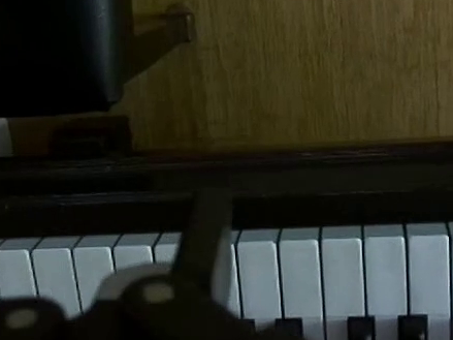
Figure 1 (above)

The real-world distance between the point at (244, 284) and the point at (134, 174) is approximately 0.10 meters.
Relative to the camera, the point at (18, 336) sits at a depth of 0.11 meters.
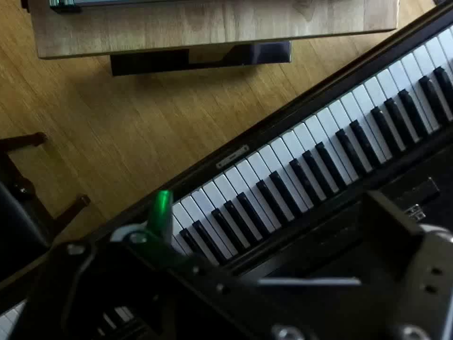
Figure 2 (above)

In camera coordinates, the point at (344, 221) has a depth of 0.63 meters.
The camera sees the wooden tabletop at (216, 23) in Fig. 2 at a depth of 0.57 meters.
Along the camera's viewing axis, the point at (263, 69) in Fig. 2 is 1.31 meters out.
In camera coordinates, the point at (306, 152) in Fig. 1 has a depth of 0.48 meters.
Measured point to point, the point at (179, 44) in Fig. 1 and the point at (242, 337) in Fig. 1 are 1.06 meters apart.
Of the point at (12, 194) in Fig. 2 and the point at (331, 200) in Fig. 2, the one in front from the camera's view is the point at (331, 200) in Fig. 2.
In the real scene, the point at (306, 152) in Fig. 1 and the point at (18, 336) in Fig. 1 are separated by 0.38 meters, point to point.
